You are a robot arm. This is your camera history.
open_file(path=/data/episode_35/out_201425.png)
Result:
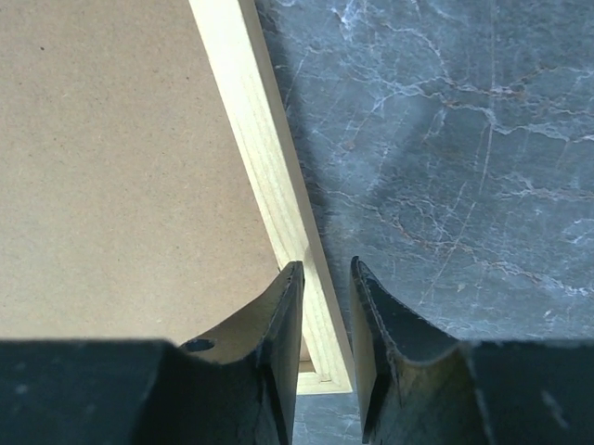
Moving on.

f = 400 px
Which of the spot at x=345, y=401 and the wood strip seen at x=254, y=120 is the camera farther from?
the spot at x=345, y=401
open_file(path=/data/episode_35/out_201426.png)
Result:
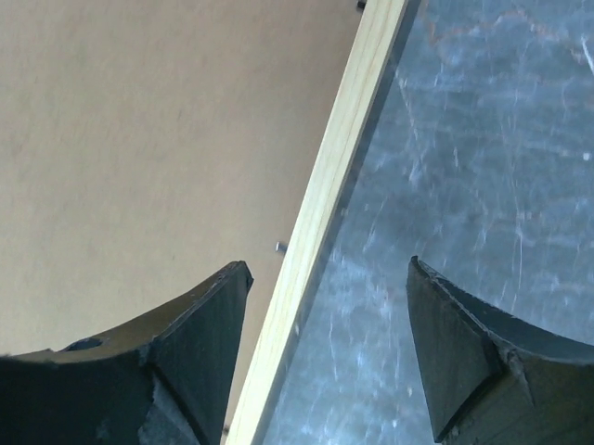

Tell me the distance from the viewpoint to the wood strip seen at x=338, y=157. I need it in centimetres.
around 19.7 centimetres
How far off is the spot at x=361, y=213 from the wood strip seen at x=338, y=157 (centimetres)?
around 3.1 centimetres
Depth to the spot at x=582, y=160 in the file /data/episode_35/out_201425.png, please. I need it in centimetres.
around 13.2 centimetres
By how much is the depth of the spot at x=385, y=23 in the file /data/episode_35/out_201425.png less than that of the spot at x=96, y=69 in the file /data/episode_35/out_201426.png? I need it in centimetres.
9.4 centimetres
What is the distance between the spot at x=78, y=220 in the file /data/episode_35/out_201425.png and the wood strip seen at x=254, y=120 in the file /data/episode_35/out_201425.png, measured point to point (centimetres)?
around 9.9 centimetres
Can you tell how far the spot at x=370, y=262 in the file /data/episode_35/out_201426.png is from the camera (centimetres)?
around 20.9 centimetres
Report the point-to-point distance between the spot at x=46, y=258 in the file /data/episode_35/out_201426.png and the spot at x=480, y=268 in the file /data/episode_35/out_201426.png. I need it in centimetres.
around 25.5 centimetres
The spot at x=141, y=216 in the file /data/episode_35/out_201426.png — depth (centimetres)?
around 23.5 centimetres
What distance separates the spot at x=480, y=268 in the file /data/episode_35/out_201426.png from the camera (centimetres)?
around 19.5 centimetres
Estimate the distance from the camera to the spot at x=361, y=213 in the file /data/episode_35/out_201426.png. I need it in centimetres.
around 20.4 centimetres
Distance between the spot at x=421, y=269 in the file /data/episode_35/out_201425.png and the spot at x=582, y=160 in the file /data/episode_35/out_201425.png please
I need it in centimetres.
around 7.2 centimetres
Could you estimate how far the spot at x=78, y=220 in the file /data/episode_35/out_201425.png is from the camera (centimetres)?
around 18.3 centimetres
